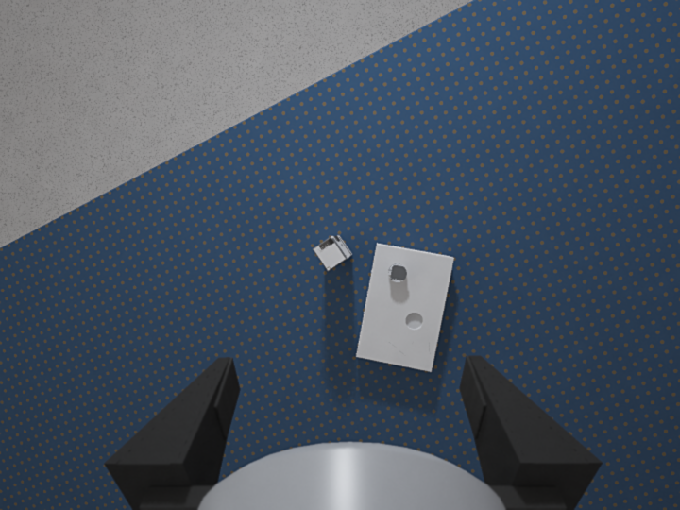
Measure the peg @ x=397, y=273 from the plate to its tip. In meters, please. 0.011
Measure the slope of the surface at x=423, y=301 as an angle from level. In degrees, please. 0
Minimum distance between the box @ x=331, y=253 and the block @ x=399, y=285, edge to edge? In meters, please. 0.022
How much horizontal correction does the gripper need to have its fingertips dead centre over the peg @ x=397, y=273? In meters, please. 0.032
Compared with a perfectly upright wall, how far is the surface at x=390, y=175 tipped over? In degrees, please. 90
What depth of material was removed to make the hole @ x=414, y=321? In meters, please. 0.005
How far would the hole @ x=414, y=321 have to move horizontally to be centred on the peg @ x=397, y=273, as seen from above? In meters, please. 0.047
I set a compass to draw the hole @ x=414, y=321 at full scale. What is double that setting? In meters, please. 0.016
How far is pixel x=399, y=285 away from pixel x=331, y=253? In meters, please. 0.079
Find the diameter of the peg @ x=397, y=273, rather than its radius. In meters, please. 0.016
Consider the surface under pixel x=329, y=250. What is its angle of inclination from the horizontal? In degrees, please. 0
